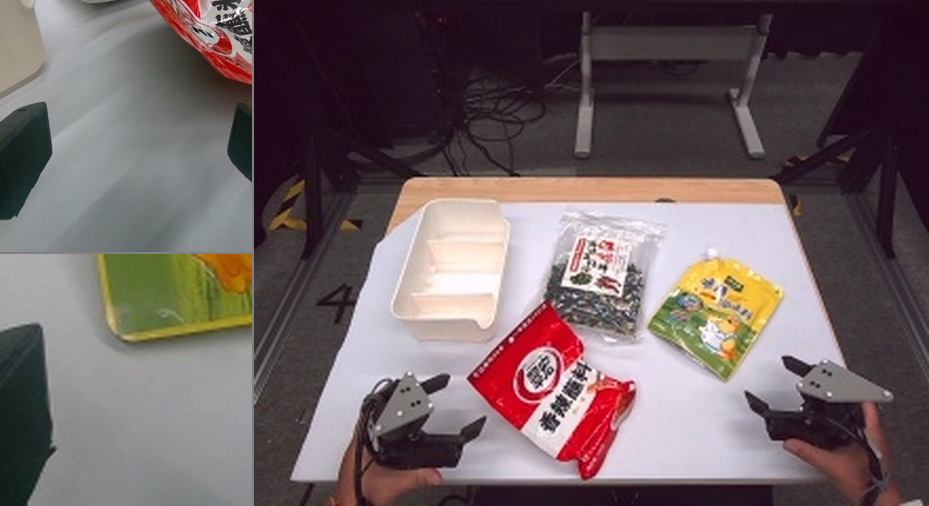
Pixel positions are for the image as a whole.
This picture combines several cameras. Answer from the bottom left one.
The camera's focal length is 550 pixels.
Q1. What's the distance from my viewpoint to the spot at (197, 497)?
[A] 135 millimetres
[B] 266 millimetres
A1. [A]

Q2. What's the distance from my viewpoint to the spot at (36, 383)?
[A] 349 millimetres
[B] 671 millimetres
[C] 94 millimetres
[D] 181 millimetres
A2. [C]

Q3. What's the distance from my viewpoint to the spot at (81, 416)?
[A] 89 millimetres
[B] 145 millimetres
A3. [B]

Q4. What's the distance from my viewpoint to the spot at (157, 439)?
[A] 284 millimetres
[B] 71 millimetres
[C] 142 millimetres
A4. [C]

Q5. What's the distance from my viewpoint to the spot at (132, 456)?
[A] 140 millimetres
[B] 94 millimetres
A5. [A]

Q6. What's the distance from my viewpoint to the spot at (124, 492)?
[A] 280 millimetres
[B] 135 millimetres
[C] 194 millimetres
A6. [B]

